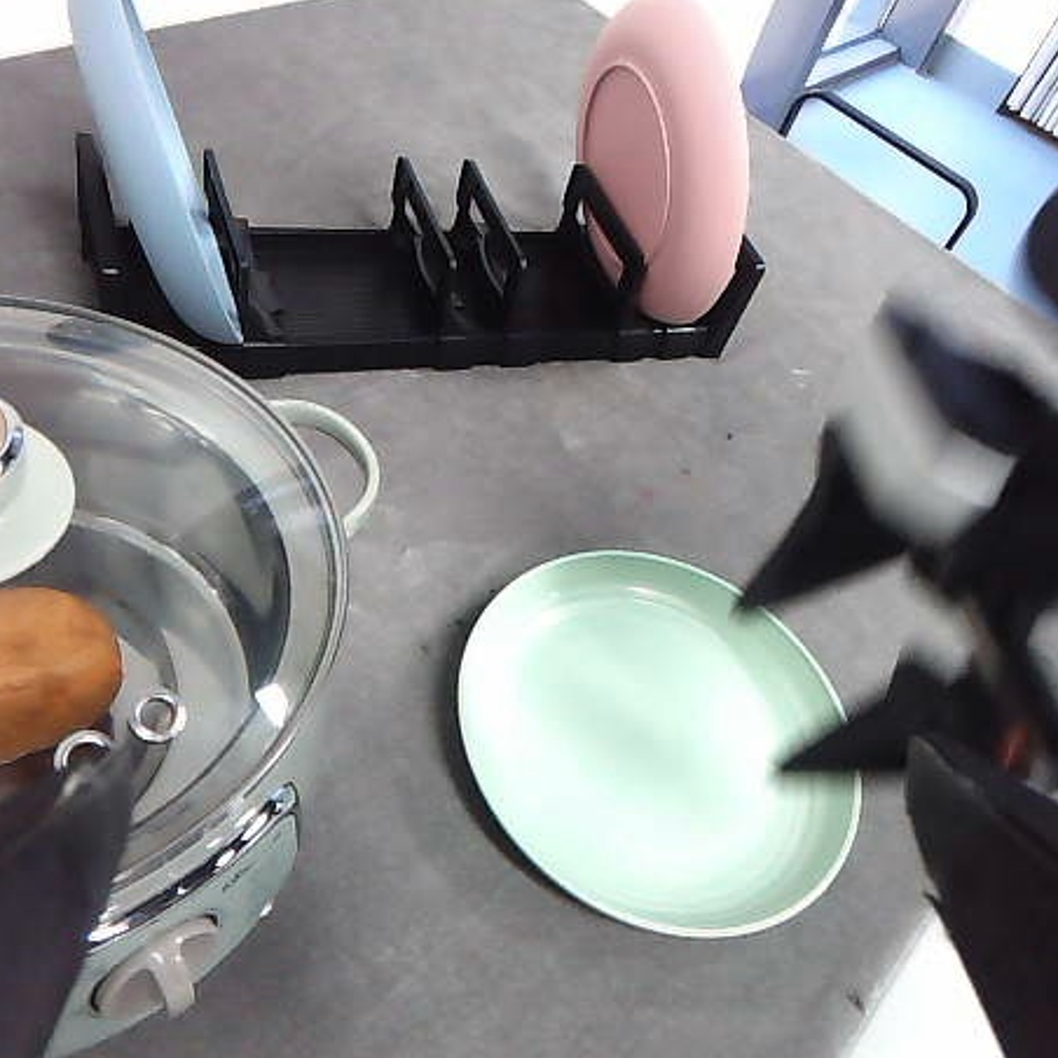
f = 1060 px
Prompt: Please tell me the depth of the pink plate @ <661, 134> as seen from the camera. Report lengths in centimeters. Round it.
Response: 62cm or so.

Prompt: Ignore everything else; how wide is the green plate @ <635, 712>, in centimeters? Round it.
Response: Looks like 20cm.

